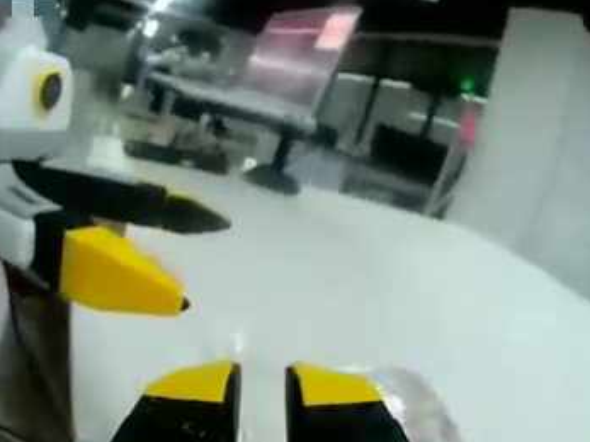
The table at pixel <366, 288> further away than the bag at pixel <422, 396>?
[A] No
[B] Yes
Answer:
[B] Yes
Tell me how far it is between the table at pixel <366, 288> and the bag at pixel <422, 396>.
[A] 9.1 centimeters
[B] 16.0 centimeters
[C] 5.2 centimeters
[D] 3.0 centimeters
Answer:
[B] 16.0 centimeters
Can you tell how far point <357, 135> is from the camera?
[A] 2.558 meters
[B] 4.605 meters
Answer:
[B] 4.605 meters
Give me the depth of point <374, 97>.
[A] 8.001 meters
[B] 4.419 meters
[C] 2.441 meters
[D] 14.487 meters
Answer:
[B] 4.419 meters
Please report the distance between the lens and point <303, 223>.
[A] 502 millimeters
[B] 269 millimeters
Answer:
[A] 502 millimeters
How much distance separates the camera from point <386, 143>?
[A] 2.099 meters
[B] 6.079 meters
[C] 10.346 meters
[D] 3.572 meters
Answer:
[D] 3.572 meters
